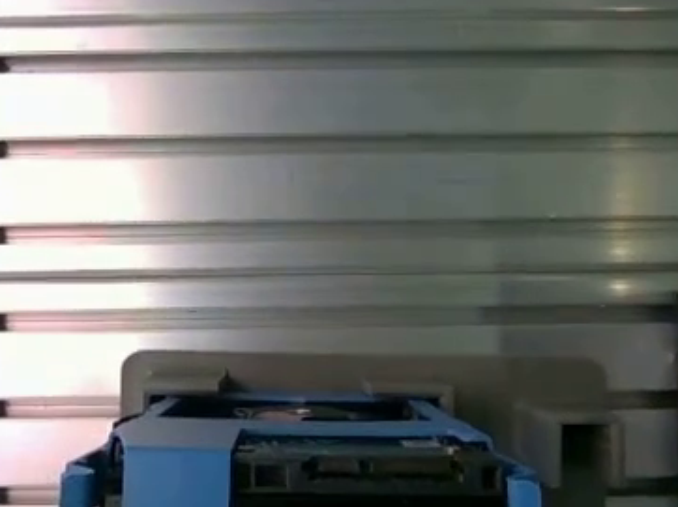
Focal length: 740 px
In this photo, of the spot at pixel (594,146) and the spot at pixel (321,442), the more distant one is the spot at pixel (594,146).
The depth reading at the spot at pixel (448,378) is 0.334 m.
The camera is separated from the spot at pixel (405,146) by 0.346 m.
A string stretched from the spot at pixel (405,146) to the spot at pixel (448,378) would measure 0.107 m.
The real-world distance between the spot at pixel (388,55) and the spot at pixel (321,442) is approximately 0.208 m.
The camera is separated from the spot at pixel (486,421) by 0.333 m.
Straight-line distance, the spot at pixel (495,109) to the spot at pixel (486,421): 0.143 m.
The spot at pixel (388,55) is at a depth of 0.348 m.
